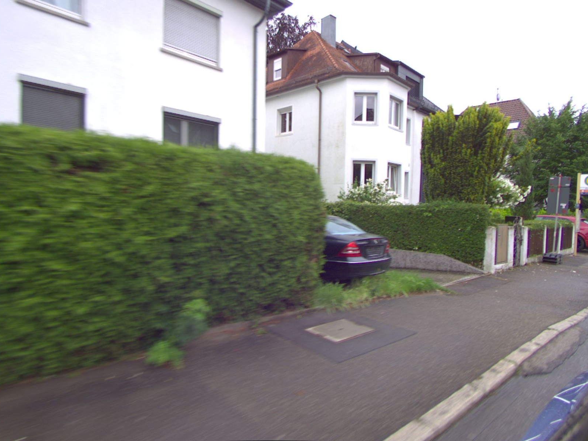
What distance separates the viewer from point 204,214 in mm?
3577

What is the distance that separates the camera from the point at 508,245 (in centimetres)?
1089

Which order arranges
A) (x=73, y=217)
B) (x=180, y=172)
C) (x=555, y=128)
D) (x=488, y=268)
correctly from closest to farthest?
(x=73, y=217) → (x=180, y=172) → (x=488, y=268) → (x=555, y=128)

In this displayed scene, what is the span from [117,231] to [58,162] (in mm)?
672

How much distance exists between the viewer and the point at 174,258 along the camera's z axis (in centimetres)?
343

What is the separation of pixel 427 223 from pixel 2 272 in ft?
35.2

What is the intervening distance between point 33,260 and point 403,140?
17.8m

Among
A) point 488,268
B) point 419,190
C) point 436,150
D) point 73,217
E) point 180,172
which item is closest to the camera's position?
point 73,217

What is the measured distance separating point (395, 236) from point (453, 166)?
8.92 ft

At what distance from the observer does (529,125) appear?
94.2 ft

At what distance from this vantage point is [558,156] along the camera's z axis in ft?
84.9

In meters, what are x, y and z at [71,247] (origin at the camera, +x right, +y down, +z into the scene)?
(-1.74, 0.20, 2.76)

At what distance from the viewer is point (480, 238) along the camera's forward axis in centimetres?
1034

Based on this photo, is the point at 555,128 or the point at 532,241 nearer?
the point at 532,241

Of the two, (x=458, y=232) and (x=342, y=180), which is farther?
(x=342, y=180)

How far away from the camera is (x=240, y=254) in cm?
407

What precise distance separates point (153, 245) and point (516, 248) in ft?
42.6

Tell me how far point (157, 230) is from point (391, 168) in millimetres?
16088

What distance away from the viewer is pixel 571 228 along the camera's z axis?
1628 centimetres

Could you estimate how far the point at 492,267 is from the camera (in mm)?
10234

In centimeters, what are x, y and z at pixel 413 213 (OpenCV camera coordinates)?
(367, -21, 1154)

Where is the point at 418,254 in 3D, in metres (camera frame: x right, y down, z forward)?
(3.74, 0.99, 11.33)

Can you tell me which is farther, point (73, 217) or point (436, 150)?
point (436, 150)
